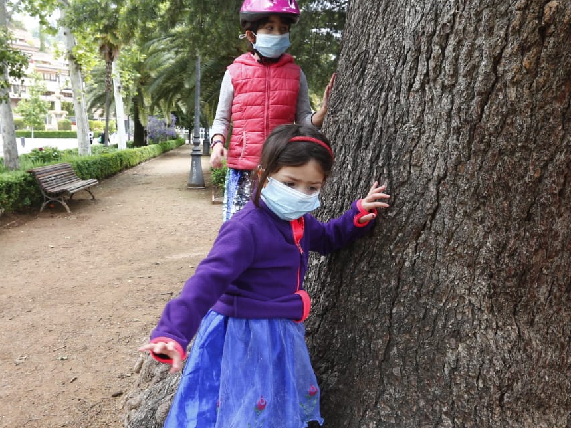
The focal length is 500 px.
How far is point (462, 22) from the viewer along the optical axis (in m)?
1.52

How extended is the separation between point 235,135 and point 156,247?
4.71 m

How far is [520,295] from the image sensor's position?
1550mm

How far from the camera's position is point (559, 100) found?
143cm

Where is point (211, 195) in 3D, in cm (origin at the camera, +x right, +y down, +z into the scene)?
(-187, -44, 1222)

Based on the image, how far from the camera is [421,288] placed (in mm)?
1623

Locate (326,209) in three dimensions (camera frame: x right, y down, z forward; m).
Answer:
(0.15, -0.02, 1.98)

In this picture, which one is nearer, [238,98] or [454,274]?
[454,274]

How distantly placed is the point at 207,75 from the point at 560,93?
16.0 metres

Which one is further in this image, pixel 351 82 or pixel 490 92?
pixel 351 82

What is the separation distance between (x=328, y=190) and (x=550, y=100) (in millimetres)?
795

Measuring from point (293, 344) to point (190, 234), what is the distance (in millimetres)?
6636

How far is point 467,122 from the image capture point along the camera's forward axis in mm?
1536

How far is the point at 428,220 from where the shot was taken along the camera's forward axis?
1612mm

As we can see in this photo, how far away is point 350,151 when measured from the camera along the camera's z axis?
6.21 feet

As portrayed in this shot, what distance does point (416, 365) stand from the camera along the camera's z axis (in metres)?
1.62

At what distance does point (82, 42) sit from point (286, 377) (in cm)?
1484

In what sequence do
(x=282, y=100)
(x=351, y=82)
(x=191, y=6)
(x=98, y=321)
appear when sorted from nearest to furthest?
(x=351, y=82)
(x=282, y=100)
(x=98, y=321)
(x=191, y=6)

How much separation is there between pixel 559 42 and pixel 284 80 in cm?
158

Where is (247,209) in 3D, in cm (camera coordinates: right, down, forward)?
(-13, -1, 166)

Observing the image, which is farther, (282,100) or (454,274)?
(282,100)

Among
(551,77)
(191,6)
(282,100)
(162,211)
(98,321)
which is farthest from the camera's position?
(162,211)

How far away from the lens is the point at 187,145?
119 ft
